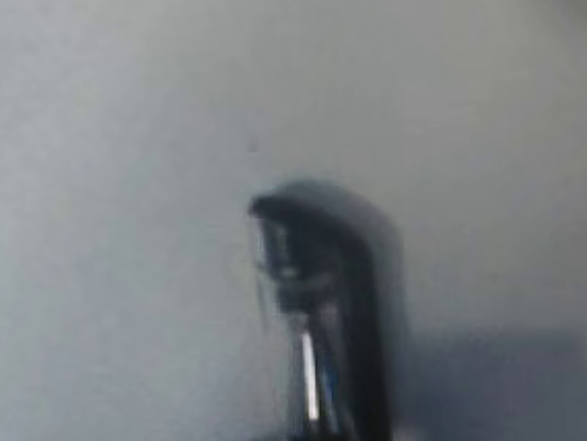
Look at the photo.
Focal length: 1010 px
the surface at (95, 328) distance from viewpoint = 0.116 meters.
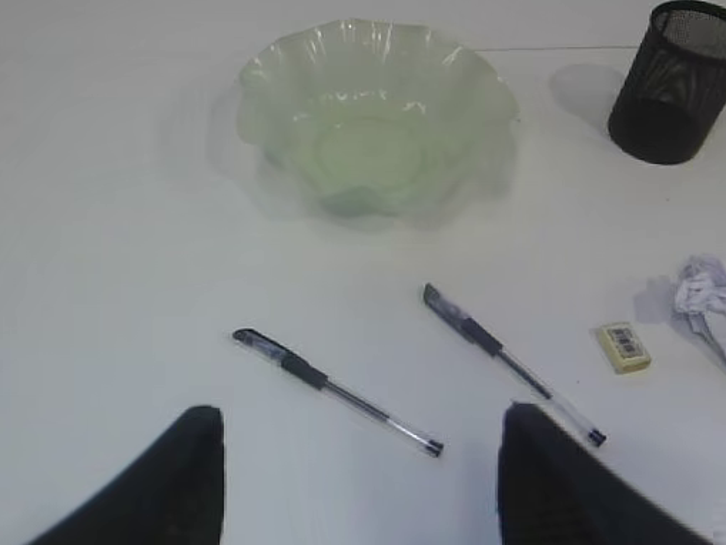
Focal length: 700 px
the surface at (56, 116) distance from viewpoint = 0.577 meters.
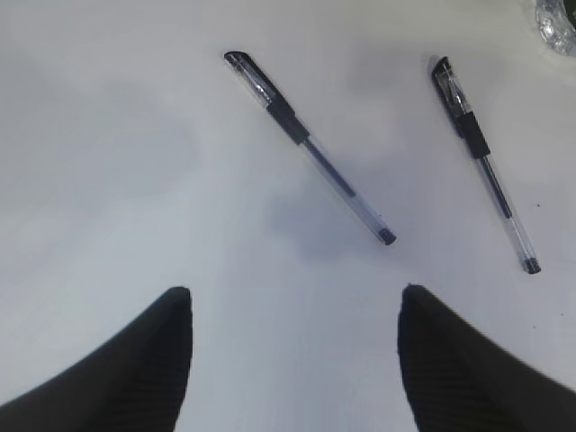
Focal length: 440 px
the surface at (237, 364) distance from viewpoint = 0.257 meters.
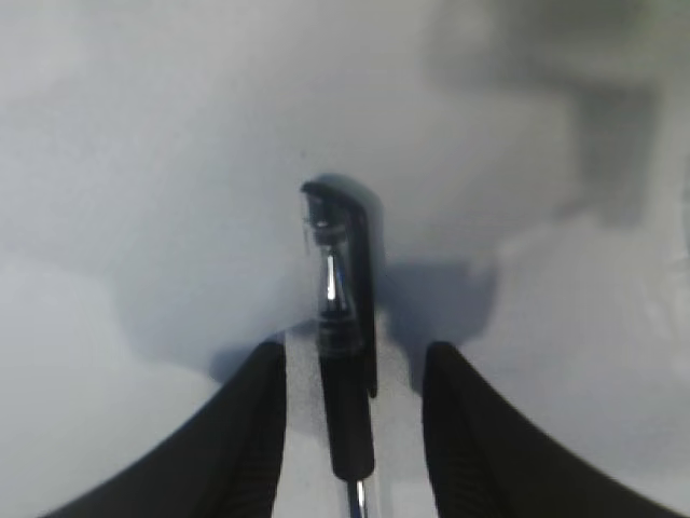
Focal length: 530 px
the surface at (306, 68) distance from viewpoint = 0.102 meters.
